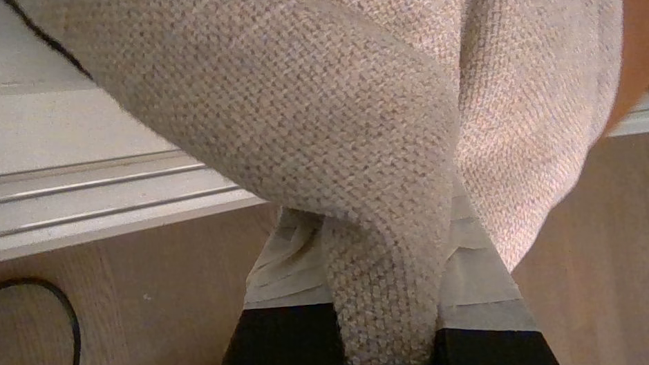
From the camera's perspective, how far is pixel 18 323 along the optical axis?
592 millimetres

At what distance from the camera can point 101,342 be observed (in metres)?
0.639

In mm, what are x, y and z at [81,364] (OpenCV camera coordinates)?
(-333, 250, 622)

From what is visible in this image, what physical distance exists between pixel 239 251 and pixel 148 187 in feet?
0.643

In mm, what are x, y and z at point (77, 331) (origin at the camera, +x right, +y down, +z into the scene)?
(-340, 205, 623)

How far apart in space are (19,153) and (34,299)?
0.199 metres

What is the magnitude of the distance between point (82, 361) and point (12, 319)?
105mm

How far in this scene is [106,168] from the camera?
1.999 feet

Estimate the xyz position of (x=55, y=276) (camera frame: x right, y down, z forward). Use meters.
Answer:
(-0.368, 0.128, 0.620)

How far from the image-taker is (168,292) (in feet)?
2.277

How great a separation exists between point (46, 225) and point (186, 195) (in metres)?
0.179

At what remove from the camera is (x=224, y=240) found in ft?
2.460

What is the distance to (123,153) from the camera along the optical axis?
62.3cm

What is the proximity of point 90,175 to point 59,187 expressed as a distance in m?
0.040

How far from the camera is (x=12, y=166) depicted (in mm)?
552

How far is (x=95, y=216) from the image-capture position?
597mm

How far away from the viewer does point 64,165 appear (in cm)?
58.3

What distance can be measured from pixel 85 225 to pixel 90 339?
16.9cm
